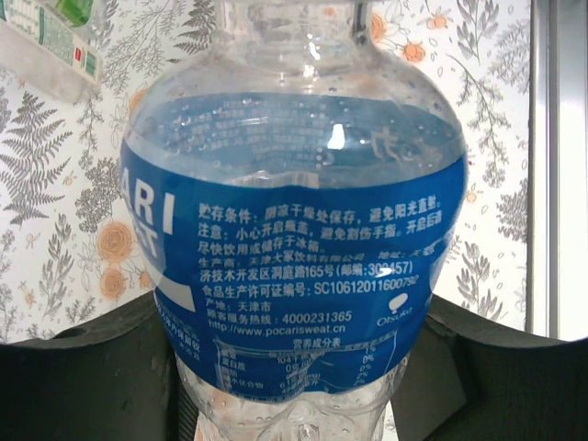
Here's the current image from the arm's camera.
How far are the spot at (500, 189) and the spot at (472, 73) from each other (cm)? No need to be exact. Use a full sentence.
A straight line from the spot at (500, 189) to the spot at (472, 73) would be 11 cm long.

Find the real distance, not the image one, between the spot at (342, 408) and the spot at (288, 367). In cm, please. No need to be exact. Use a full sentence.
The estimated distance from the spot at (288, 367) to the spot at (342, 408) is 2 cm.

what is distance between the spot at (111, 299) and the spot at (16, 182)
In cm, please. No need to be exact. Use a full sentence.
Between the spot at (111, 299) and the spot at (16, 182), the distance is 18 cm.

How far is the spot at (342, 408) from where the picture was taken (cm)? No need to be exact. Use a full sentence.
The distance between the lens and the spot at (342, 408) is 8 cm.

